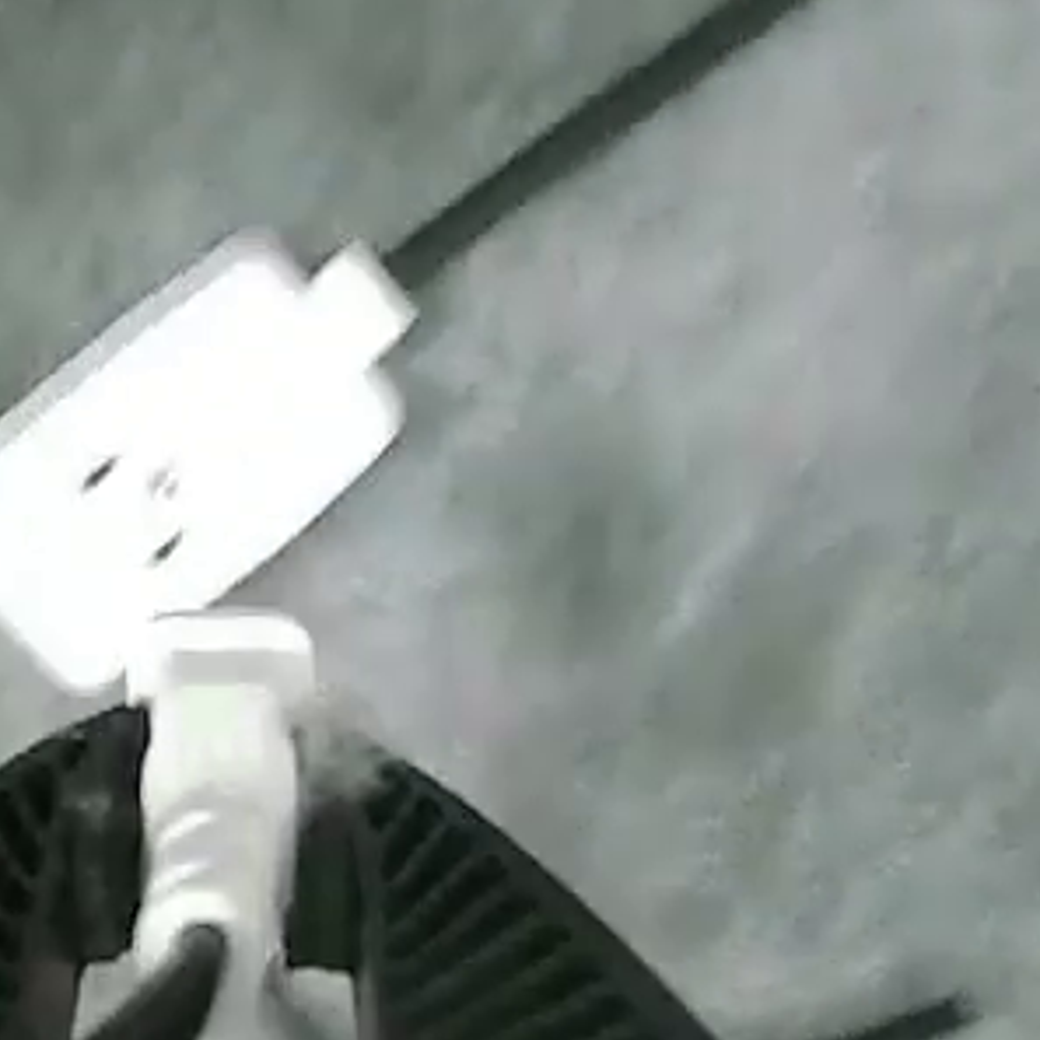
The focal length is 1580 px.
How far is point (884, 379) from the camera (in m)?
0.198
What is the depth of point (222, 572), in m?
0.201
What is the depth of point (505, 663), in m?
0.211
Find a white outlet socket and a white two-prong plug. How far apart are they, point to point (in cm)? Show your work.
White outlet socket: at (169, 460), depth ≈ 19.3 cm
White two-prong plug: at (218, 688), depth ≈ 13.1 cm
Offset across the image ≈ 2.4 cm
Depth offset = 19.3 - 13.1 = 6.2 cm
Total distance = √(offset across the image² + depth offset²) = √(2.4² + 6.2²) = 6.6 cm
